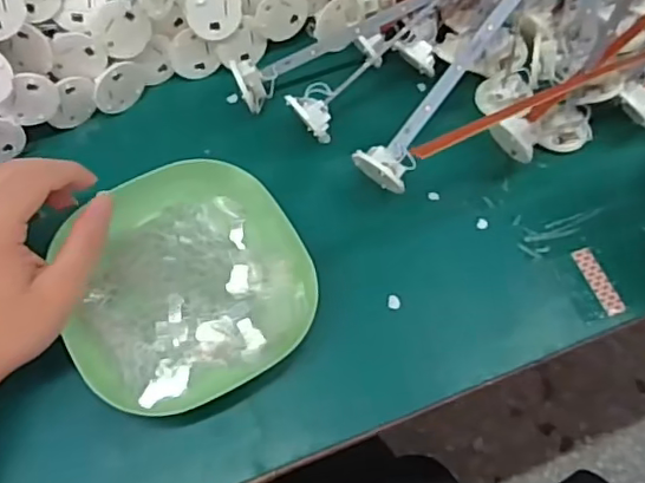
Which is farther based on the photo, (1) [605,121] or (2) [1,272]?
(1) [605,121]

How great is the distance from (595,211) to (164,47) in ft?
1.017

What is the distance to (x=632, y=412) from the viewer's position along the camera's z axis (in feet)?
3.752

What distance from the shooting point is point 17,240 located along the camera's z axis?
1.039ft

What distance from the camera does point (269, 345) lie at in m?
0.380

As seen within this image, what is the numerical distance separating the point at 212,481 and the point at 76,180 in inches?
7.13

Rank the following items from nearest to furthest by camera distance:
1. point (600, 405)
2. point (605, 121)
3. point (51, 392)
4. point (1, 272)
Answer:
point (1, 272)
point (51, 392)
point (605, 121)
point (600, 405)

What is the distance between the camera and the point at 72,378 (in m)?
0.355

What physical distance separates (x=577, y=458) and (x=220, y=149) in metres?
0.918

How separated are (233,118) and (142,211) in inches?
3.70

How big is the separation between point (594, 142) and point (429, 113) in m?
0.123

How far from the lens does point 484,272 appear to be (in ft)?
1.385

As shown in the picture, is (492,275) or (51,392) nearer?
(51,392)

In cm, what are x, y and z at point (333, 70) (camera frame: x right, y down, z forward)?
(0.7, -12.4, 47.6)

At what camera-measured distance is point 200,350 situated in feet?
1.242

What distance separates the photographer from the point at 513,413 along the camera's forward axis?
3.729ft

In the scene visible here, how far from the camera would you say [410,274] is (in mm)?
414

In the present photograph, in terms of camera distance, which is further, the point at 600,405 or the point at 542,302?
the point at 600,405

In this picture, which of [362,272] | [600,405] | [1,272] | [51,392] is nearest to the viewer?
[1,272]

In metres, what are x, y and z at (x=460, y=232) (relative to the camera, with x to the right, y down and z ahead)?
(0.088, -0.006, 0.432)

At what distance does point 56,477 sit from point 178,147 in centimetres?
22.1

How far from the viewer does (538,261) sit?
42.7 centimetres

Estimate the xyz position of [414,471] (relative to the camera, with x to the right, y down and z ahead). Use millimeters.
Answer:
(83, 211, 614)
